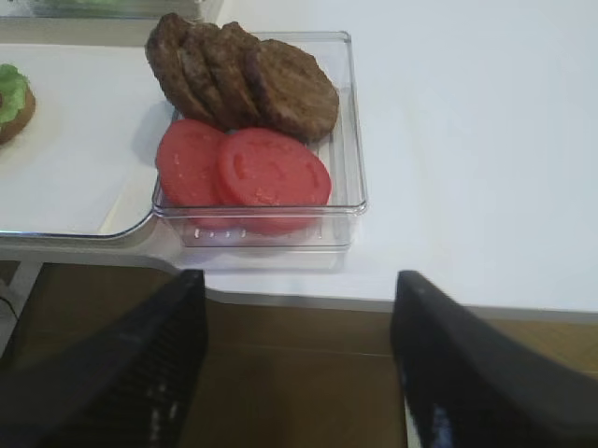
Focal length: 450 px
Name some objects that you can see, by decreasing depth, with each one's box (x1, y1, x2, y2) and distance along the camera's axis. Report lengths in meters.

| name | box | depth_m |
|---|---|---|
| green lettuce | [0, 64, 28, 127] | 0.380 |
| brown burger patty | [0, 88, 36, 145] | 0.370 |
| white tray | [0, 44, 173, 237] | 0.363 |
| brown burger patty | [245, 40, 339, 142] | 0.356 |
| brown burger patty | [203, 22, 261, 129] | 0.331 |
| brown burger patty | [180, 23, 238, 129] | 0.323 |
| brown burger patty | [146, 13, 218, 126] | 0.321 |
| red tomato slice | [217, 128, 332, 234] | 0.317 |
| clear plastic container | [152, 33, 367, 252] | 0.305 |
| red tomato slice | [156, 119, 235, 230] | 0.303 |

